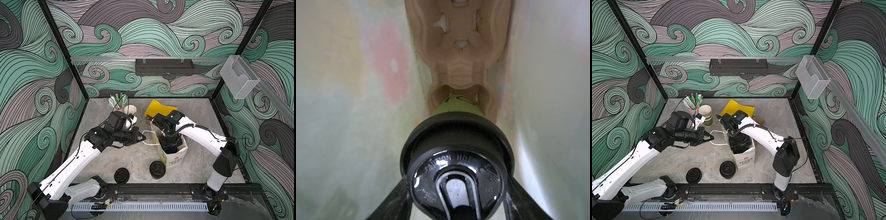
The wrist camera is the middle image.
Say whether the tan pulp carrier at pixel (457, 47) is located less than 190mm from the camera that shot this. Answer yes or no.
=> yes
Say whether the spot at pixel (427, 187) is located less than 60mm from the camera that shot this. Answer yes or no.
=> no
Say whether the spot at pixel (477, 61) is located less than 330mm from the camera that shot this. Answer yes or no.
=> yes
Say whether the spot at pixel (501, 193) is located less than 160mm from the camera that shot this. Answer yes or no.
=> yes
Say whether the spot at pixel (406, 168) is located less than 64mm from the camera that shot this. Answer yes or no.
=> no
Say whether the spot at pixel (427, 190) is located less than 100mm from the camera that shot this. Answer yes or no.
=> yes
